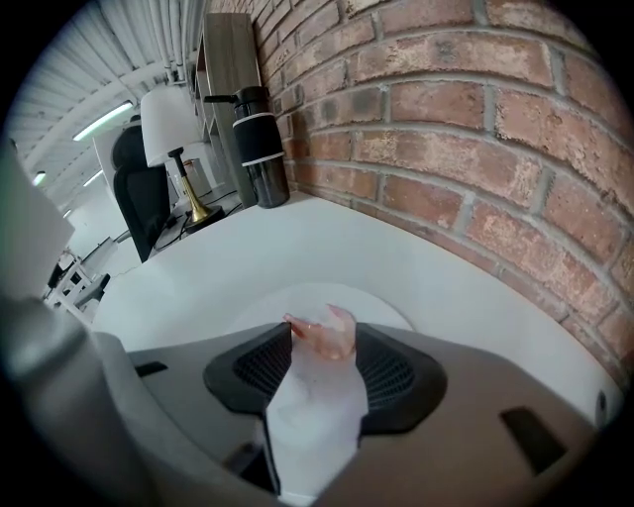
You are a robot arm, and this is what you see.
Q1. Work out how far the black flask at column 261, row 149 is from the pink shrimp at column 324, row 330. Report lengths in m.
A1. 0.309 m

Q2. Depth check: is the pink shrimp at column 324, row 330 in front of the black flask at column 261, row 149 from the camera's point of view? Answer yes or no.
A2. Yes

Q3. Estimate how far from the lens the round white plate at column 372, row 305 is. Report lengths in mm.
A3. 116 mm

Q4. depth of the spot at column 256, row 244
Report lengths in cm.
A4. 22.2 cm

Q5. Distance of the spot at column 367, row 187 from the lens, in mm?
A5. 222 mm

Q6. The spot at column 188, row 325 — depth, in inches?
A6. 4.8 in

